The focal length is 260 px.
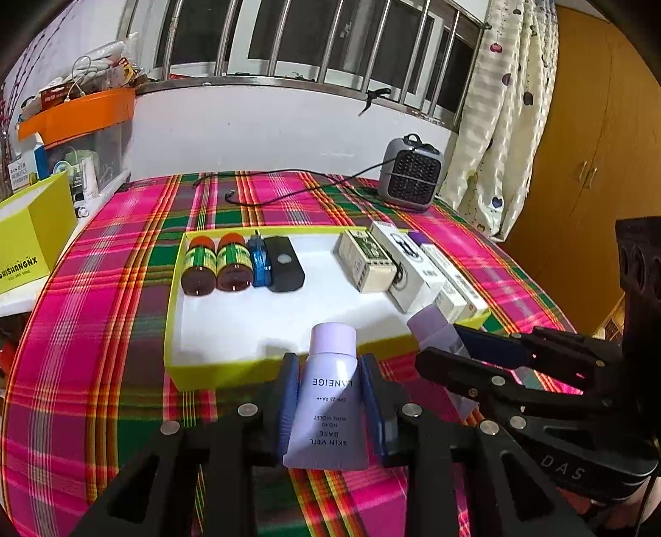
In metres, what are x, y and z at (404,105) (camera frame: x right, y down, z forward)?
(0.243, -0.544, 0.716)

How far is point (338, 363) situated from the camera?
0.108 metres

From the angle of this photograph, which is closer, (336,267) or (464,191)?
(336,267)

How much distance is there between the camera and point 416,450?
5.7cm

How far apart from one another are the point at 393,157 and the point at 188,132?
51.0 cm

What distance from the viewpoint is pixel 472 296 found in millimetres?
231

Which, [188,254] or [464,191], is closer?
[188,254]

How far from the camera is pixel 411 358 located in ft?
0.668

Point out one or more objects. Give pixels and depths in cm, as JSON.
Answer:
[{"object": "LANEIGE tube", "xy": [327, 413], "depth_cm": 9.4}]

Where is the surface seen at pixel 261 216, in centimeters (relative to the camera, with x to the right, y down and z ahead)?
(-9.5, -7.2, 34.6)

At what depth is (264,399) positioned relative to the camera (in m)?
0.082

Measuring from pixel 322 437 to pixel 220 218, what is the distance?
0.310 m

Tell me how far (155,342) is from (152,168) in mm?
603

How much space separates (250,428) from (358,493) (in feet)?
0.338

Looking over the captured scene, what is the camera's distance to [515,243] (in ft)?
3.256

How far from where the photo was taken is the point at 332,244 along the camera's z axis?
29.5 centimetres

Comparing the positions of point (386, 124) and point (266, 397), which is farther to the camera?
point (386, 124)

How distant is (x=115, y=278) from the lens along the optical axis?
0.203 metres
